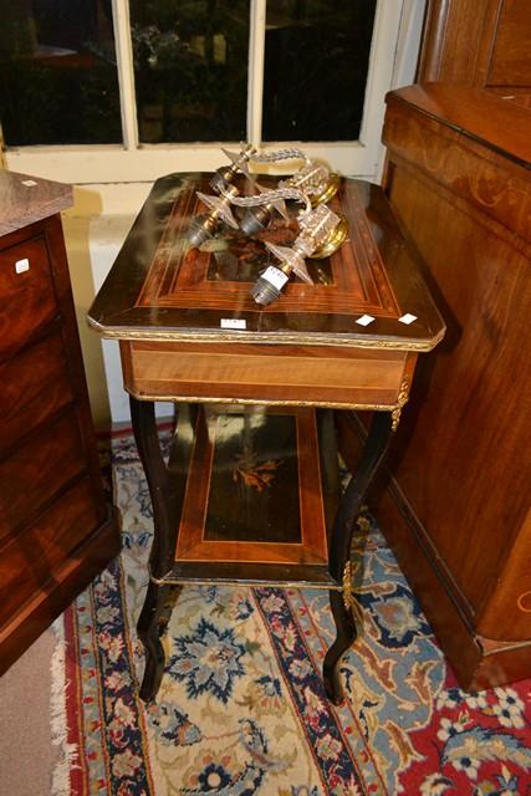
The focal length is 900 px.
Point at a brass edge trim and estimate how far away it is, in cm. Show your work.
Location: (263, 338)
Opposite edges: (88, 321), (437, 343)
Span in pixels = √((437 - 88)² + (343 - 321)²) = 350 px
True span ≈ 47.0 cm
Distance from the camera = focal length × true span / span in pixels = 900 × 47.0 / 350 = 120.9 cm
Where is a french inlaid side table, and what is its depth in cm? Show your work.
Location: (260, 394)
Opposite edges: (152, 697), (279, 219)
Span in pixels = √((279 - 152)² + (697 - 219)²) = 495 px
True span ≈ 75.7 cm
Distance from the camera = focal length × true span / span in pixels = 900 × 75.7 / 495 = 137.6 cm
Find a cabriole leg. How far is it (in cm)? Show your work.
Location: (158, 541)
Opposite edges: (151, 402), (153, 698)
Span in pixels = √((153 - 151)² + (698 - 402)²) = 296 px
True span ≈ 48.0 cm
Distance from the camera = focal length × true span / span in pixels = 900 × 48.0 / 296 = 145.9 cm
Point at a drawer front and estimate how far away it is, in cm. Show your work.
Location: (263, 374)
Opposite edges: (123, 367), (402, 379)
Span in pixels = √((402 - 123)² + (379 - 367)²) = 279 px
True span ≈ 39.1 cm
Distance from the camera = focal length × true span / span in pixels = 900 × 39.1 / 279 = 126.1 cm
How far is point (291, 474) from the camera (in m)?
1.734
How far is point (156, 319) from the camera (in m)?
1.222
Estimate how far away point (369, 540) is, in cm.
195.5
